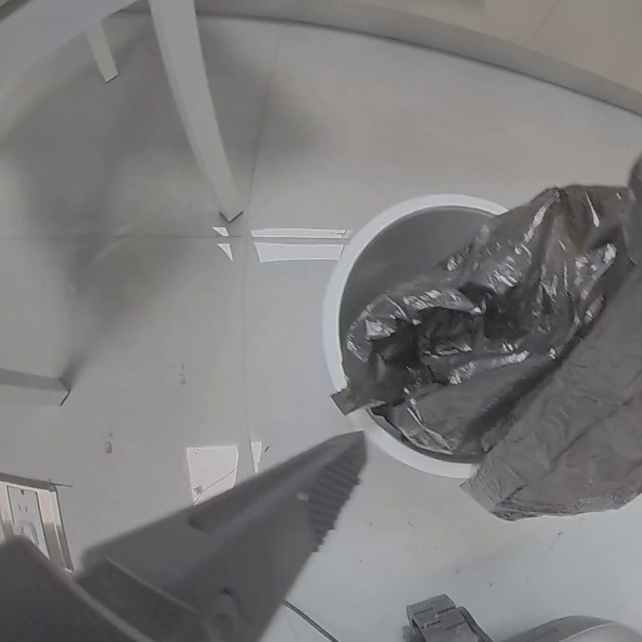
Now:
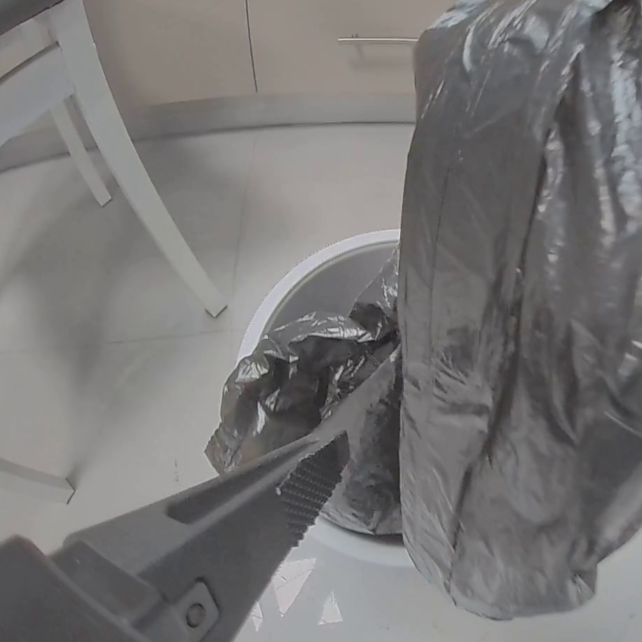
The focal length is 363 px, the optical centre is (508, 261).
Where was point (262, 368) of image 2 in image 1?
[389, 328]
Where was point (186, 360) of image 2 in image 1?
[197, 262]
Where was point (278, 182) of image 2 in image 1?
[303, 87]
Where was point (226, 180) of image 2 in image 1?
[248, 74]
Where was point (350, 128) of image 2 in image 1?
[381, 43]
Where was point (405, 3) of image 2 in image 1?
out of view
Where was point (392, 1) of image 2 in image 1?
out of view
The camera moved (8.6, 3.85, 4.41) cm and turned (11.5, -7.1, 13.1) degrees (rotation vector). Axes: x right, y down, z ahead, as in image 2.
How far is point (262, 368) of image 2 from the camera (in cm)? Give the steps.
In image 1: (389, 328)
Lens distortion: too large to triangulate
Estimated depth ≈ 14.3 cm
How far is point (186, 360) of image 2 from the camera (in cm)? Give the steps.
In image 1: (197, 262)
Lens distortion: too large to triangulate
Estimated depth ≈ 37.0 cm
